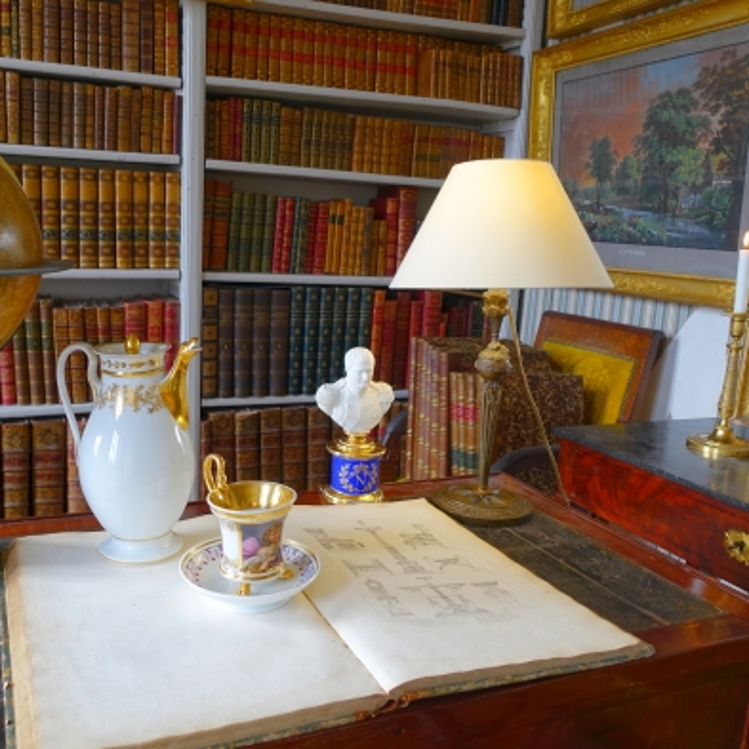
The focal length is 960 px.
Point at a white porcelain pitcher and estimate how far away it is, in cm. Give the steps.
Pixel: (134, 445)
Edges: (128, 338), (141, 561)
Size in the image = sqrt((141 - 128)^2 + (561 - 338)^2) = 223 px
Actual size: about 25.5 cm
Depth = focal length * actual size / size in the image = 960 * 25.5 / 223 = 109.8 cm
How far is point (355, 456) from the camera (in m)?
1.364
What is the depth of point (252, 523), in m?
1.013
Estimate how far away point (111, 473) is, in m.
1.073
